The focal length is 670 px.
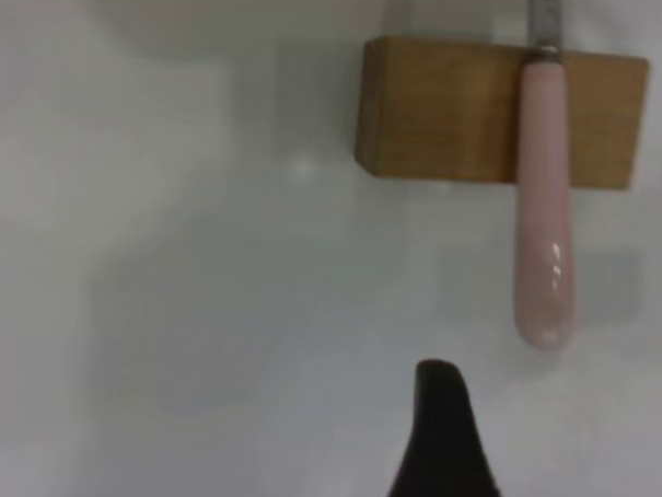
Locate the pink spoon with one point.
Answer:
(544, 243)

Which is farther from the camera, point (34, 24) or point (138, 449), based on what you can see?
point (138, 449)

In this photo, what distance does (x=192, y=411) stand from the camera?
0.19m

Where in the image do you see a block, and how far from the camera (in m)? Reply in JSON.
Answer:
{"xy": [441, 110], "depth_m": 0.155}

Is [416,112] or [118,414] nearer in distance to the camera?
[416,112]

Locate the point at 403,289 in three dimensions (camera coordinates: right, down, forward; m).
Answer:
(0.021, 0.012, 0.191)

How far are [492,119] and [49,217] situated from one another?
0.12 meters

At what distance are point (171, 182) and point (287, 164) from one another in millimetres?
31

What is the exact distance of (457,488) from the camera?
81mm

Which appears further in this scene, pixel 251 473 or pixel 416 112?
pixel 251 473

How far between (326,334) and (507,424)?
6.3cm

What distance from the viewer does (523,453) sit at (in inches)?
8.16

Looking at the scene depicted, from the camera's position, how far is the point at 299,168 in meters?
0.18

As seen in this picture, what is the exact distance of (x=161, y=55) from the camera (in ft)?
0.56

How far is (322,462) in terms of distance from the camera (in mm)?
200

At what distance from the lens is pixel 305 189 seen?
18.2 centimetres

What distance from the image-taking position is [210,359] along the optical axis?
0.621 ft

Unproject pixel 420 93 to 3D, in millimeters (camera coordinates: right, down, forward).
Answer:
(21, -36, 155)

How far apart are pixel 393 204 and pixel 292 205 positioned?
2.8cm
